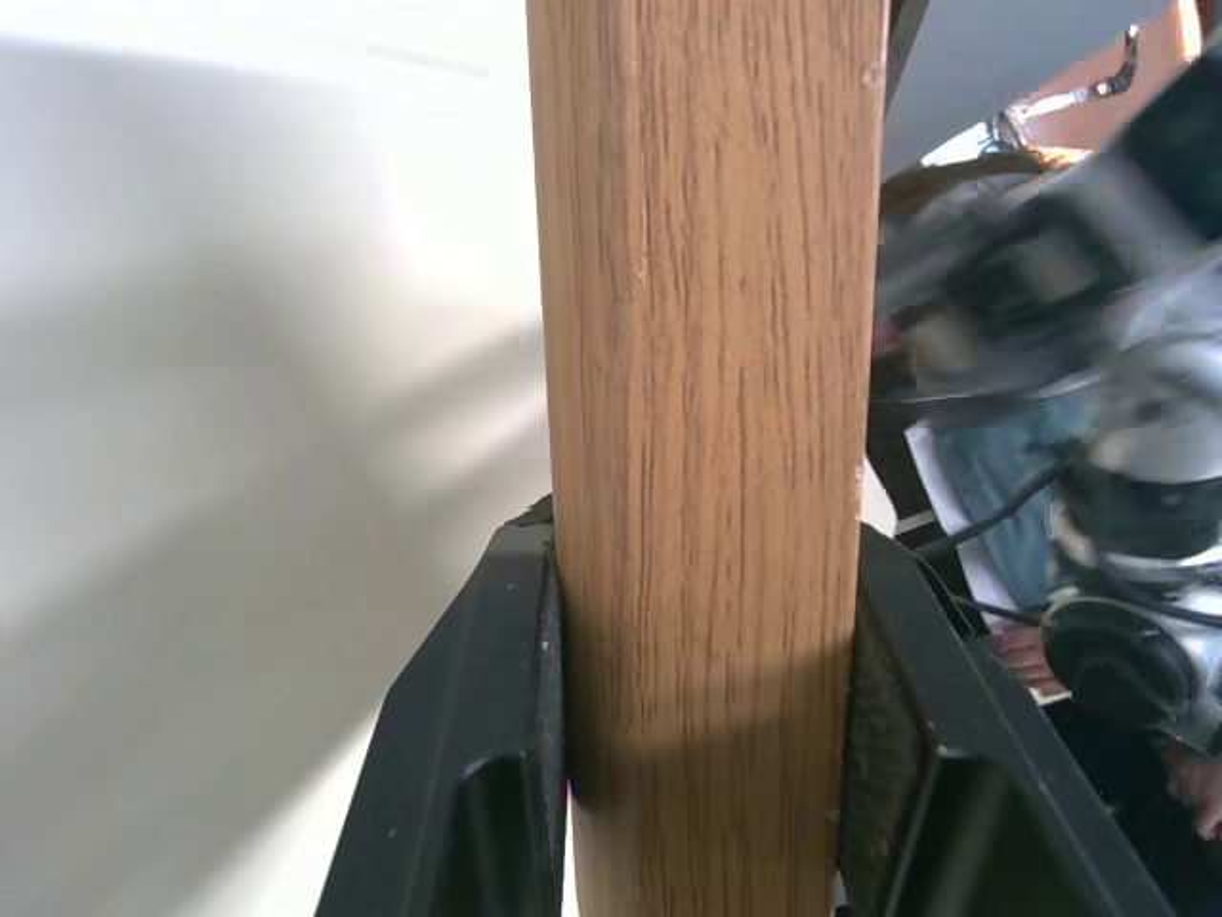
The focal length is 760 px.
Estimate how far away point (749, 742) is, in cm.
6.9
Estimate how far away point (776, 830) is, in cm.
7.2
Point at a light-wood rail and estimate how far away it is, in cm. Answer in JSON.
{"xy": [697, 461], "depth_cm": 6.4}
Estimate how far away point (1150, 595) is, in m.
0.315
